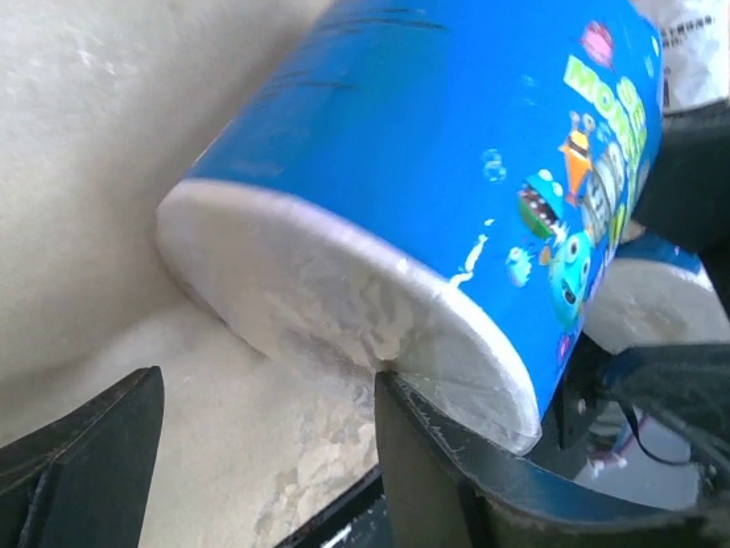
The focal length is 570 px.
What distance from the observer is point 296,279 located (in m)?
0.125

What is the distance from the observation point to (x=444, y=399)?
13.5 centimetres

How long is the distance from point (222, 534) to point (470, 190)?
165mm

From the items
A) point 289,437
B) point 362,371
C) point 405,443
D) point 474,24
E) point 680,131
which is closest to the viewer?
point 405,443

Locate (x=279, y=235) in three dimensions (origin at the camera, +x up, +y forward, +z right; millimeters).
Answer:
(8, 113, -17)

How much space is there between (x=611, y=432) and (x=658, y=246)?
21.0 cm

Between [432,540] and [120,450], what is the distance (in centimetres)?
5.9

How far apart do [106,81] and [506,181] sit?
0.110 meters

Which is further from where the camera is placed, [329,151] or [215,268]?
[215,268]

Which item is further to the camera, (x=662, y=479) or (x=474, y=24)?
(x=662, y=479)

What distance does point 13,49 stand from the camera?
0.132 metres

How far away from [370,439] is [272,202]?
0.602ft

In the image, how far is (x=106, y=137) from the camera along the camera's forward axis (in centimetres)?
15.3

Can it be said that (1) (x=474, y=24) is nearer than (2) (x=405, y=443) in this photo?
No

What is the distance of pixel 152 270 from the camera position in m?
0.169

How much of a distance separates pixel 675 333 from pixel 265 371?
10.52 inches

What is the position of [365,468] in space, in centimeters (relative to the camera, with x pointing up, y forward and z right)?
(-9.1, 26.8, -0.1)

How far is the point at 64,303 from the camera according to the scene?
0.491 feet

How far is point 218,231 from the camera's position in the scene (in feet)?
0.411

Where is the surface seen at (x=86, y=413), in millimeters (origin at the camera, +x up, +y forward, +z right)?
(-27, 102, -53)

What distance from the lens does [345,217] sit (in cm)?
10.7

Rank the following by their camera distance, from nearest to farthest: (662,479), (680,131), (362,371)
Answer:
1. (362,371)
2. (680,131)
3. (662,479)

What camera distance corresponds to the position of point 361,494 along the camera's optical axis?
0.875 feet
